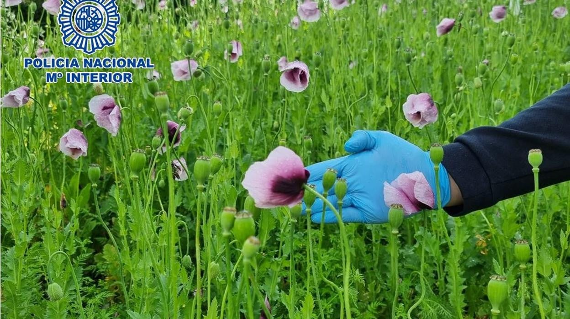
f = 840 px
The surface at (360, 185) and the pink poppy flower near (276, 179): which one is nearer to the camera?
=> the pink poppy flower near (276, 179)
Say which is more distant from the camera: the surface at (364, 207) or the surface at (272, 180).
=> the surface at (364, 207)
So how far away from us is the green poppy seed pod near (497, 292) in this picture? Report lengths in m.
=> about 1.03 m
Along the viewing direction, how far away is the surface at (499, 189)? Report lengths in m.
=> about 1.50 m
